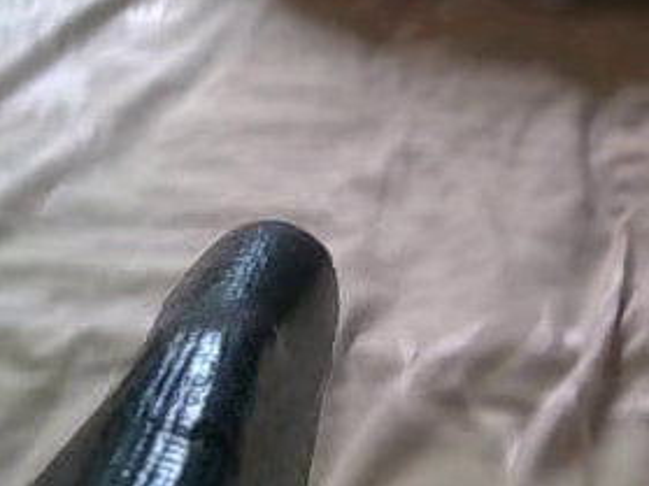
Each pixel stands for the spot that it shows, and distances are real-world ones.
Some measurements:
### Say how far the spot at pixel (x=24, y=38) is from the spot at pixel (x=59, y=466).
71.2 centimetres

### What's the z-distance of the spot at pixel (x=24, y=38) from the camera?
73.2 centimetres

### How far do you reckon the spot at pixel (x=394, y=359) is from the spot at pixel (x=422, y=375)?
1.8 centimetres

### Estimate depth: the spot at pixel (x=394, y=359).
48.1 centimetres

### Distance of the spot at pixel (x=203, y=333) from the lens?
7.7 centimetres

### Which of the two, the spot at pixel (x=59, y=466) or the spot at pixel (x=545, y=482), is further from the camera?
the spot at pixel (x=545, y=482)

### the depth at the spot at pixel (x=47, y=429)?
47.2 centimetres

